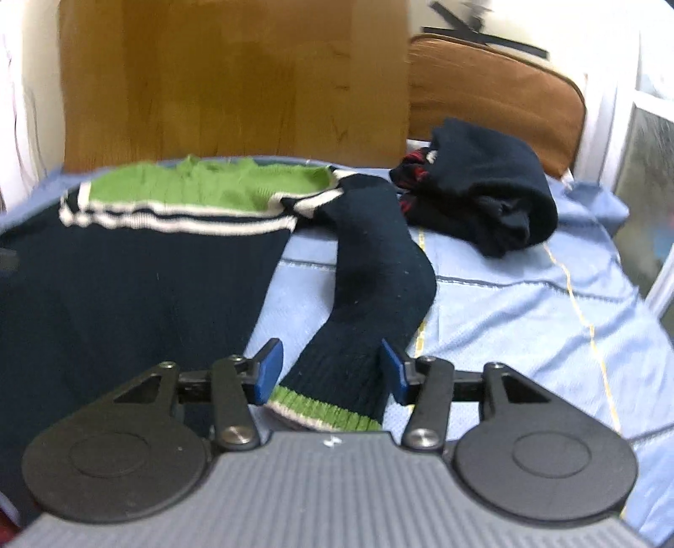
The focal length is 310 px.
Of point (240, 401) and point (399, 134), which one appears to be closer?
point (240, 401)

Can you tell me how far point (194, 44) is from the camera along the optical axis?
1.238 feet

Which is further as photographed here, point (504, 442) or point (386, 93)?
point (386, 93)

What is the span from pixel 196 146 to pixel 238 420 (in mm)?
524

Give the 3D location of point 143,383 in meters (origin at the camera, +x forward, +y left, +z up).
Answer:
(0.077, 0.059, -0.030)

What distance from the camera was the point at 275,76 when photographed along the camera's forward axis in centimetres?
39.9

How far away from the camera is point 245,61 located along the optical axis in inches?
15.37

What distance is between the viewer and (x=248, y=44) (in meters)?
0.38

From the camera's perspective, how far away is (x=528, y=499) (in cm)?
3.7

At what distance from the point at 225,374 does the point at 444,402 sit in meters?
0.06

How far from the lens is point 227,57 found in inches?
15.28

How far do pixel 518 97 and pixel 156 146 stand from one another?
0.70 meters

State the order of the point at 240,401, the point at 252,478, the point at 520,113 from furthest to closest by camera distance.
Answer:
the point at 520,113 → the point at 240,401 → the point at 252,478

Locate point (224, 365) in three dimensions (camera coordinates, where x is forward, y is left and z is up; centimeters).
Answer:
(9.4, 3.7, -2.7)

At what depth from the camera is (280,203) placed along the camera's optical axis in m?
0.32

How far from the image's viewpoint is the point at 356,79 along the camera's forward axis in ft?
1.28

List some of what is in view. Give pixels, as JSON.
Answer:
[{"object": "bundled dark garment", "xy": [484, 202]}]
